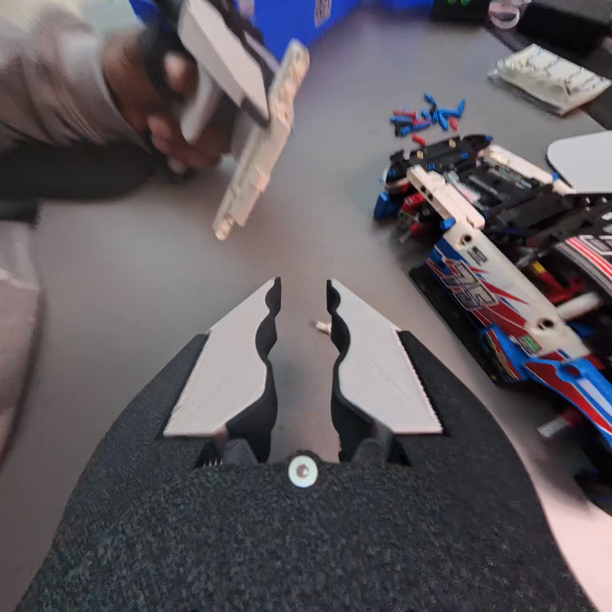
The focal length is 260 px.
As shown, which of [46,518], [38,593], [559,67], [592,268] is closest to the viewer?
[38,593]

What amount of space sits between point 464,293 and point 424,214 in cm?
6.8

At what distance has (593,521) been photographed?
13.7 cm

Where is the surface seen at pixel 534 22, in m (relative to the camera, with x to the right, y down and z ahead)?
(0.312, -0.387, 0.350)

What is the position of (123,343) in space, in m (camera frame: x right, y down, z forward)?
(-0.134, 0.028, 0.188)

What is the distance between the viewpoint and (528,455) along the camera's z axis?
152mm

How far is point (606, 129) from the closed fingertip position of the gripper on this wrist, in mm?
381

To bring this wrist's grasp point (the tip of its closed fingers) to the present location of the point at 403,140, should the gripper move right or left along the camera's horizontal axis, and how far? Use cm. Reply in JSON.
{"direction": "right", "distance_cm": 10.4}

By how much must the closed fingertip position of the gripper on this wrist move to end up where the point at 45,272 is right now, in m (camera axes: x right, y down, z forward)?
(-0.217, -0.013, 0.062)

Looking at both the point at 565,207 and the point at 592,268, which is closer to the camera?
the point at 592,268

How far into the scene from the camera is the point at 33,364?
0.18 meters

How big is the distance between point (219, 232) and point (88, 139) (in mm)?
216

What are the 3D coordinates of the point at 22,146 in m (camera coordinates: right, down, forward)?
(-0.281, -0.158, 0.254)

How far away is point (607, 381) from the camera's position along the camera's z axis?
0.12m

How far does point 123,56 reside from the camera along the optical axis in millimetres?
187

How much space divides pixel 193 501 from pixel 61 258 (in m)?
0.27

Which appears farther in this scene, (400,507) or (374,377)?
(374,377)

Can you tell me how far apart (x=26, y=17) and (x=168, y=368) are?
1.045 ft

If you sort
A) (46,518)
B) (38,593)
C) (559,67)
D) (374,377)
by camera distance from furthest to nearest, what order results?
(559,67) → (46,518) → (374,377) → (38,593)

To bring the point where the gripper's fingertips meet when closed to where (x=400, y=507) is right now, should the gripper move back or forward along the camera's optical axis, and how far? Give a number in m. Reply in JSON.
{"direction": "back", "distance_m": 0.106}

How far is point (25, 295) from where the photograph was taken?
0.19 meters

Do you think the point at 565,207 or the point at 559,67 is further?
the point at 559,67

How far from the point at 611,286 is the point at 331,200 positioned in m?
0.19

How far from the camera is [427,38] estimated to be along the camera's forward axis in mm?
359

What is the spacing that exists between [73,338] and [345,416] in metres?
0.22

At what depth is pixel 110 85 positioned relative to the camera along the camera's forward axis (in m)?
0.20

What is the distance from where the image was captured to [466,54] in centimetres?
34.1
